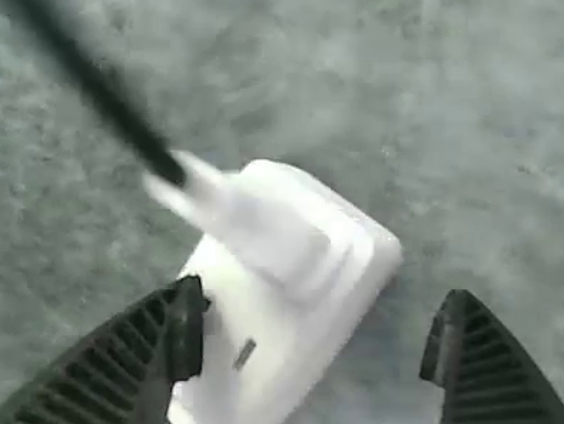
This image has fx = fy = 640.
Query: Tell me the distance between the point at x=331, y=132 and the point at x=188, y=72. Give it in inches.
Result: Roughly 1.3 inches.
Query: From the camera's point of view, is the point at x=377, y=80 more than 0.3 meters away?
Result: No
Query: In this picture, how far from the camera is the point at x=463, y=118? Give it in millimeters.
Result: 131 millimeters from the camera.
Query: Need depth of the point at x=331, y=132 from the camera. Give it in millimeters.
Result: I'd say 133 millimeters.
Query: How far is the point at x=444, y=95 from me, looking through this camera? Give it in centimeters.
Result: 13.0 centimeters or so.
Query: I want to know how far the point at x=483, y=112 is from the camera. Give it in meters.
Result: 0.130 meters, roughly.
